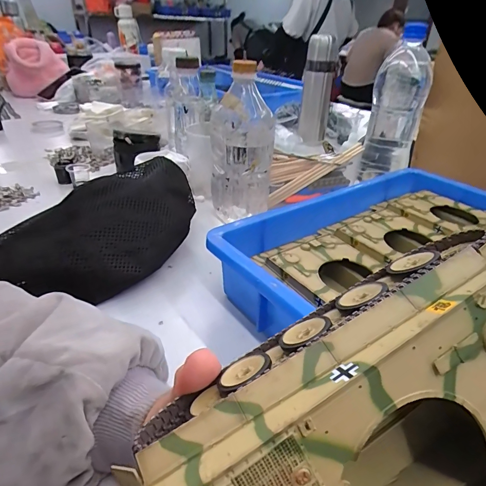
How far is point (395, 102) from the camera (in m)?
0.54
